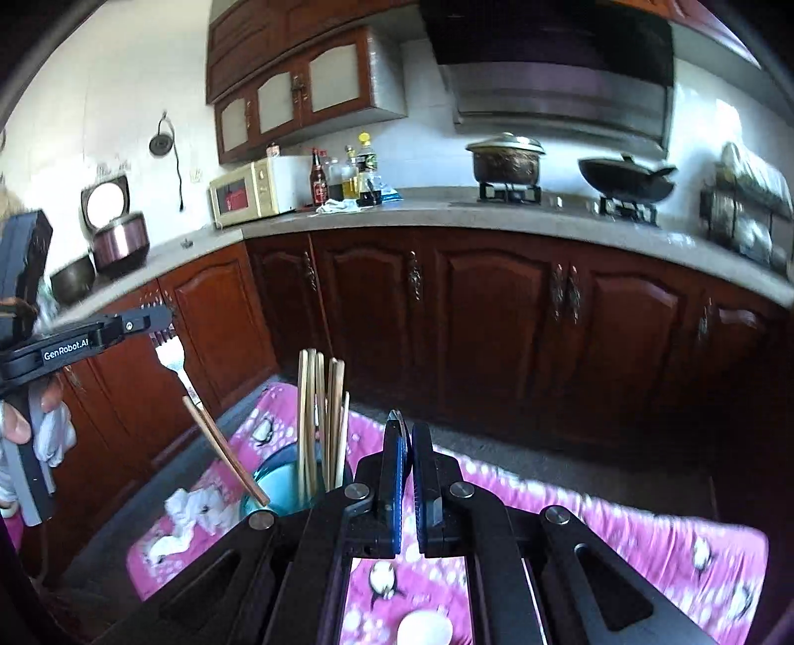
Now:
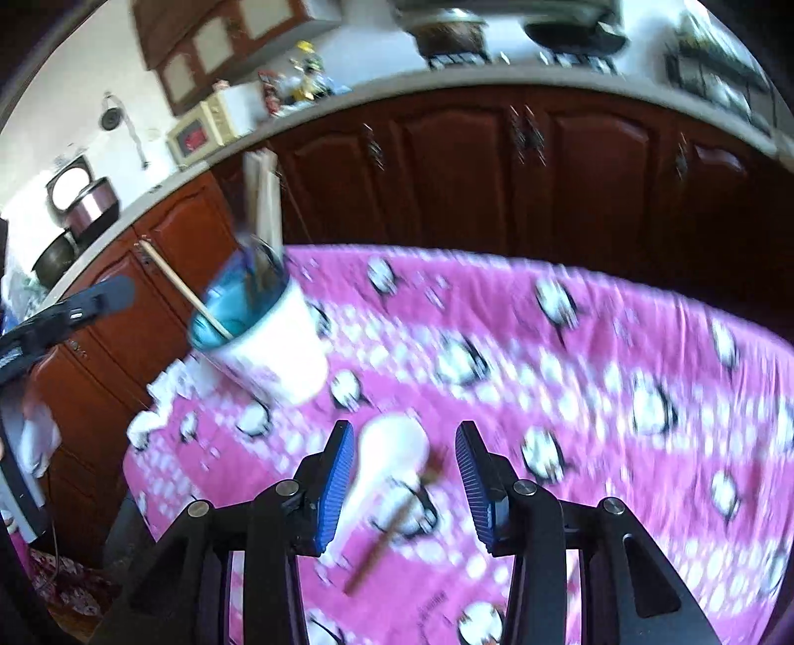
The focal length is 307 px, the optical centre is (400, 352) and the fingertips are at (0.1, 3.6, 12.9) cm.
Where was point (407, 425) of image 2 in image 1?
[436, 622]
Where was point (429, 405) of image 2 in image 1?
[456, 605]
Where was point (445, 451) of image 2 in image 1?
[465, 640]
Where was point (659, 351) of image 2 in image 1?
[647, 566]
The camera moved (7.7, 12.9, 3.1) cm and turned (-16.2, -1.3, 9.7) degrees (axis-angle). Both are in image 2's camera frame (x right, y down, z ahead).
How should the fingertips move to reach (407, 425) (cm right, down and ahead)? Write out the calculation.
In image 1: (436, 622)
Lens distortion: too large to triangulate
Depth by eye: about 25.8 cm
Right of the camera = (x - centre x) * depth / focal length = (407 - 400) * 25.8 / 307 = 0.6 cm
Down from the camera = (y - centre y) * depth / focal length = (425 - 352) * 25.8 / 307 = 6.1 cm
From the fingertips = (right, down, depth) - fingertips = (0.6, 6.1, 25.8) - (0.1, 3.6, 12.9) = (0.5, 2.5, 12.9) cm
Is that point where the fingertips would close? no
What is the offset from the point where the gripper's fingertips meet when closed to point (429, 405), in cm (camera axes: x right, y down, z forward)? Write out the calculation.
In image 1: (456, 605)
Lens distortion: too large to triangulate
Depth by eye: about 27.0 cm
Right of the camera = (x - centre x) * depth / focal length = (429 - 400) * 27.0 / 307 = 2.6 cm
Down from the camera = (y - centre y) * depth / focal length = (405 - 352) * 27.0 / 307 = 4.7 cm
From the fingertips = (right, down, depth) - fingertips = (2.6, 4.7, 27.0) - (0.1, 3.6, 12.9) = (2.5, 1.1, 14.1) cm
Is that point where the fingertips would close? no
